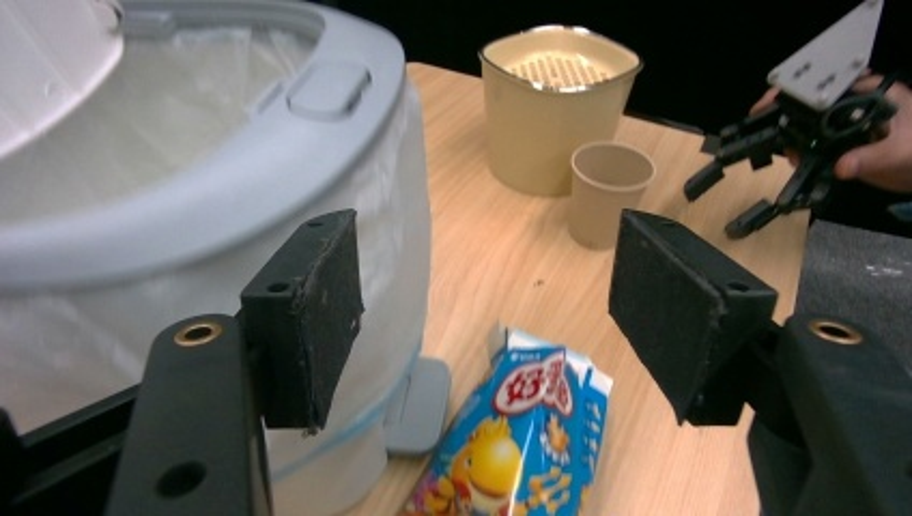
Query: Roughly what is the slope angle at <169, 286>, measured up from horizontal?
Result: approximately 78 deg
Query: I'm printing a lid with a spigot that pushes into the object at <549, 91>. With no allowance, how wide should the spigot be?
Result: approximately 13.6 cm
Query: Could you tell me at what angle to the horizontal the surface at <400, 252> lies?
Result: approximately 84 deg
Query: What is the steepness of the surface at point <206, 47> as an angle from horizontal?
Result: approximately 86 deg
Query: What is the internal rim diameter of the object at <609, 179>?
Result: approximately 6.7 cm
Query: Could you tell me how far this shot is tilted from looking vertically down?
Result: approximately 44 deg
